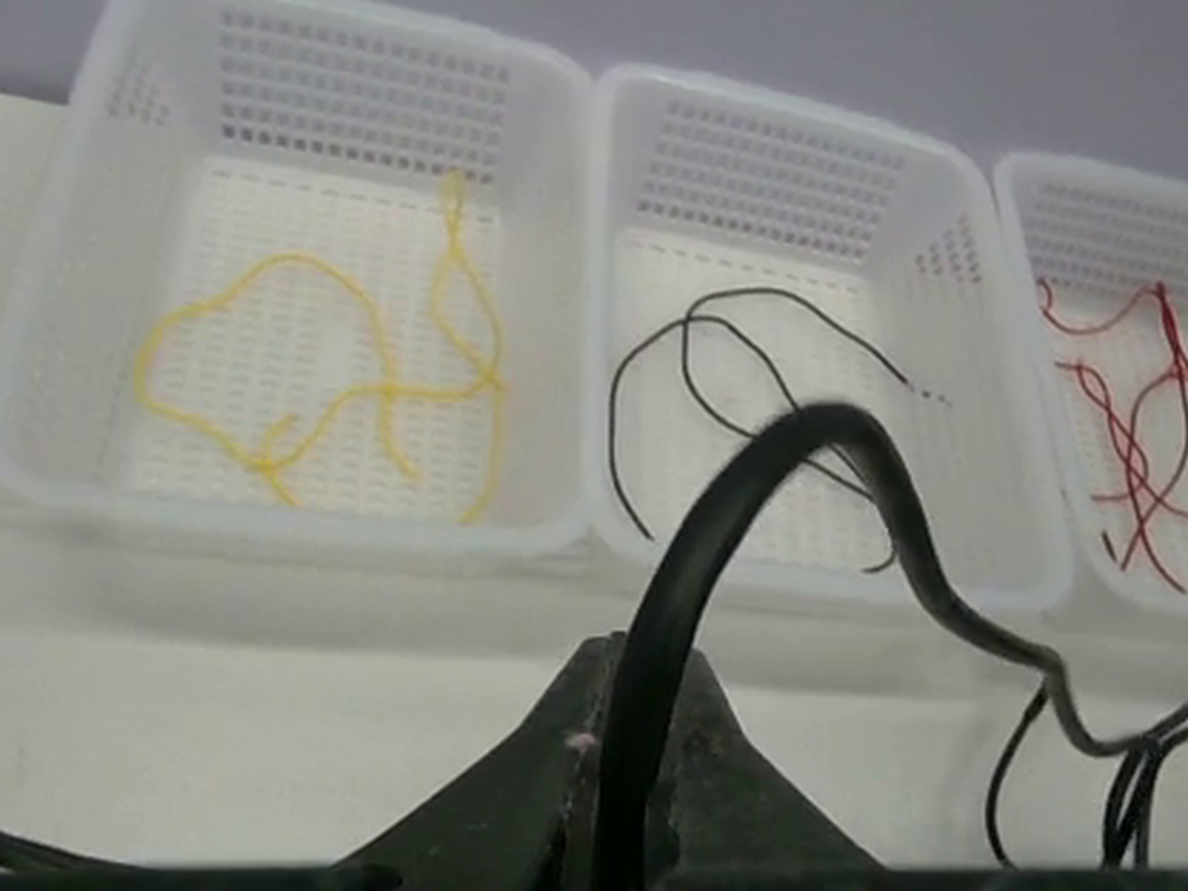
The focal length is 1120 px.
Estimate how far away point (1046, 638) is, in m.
0.685
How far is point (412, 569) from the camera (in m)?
0.579
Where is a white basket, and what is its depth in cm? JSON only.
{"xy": [255, 121], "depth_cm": 66.6}
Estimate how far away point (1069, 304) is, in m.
0.832
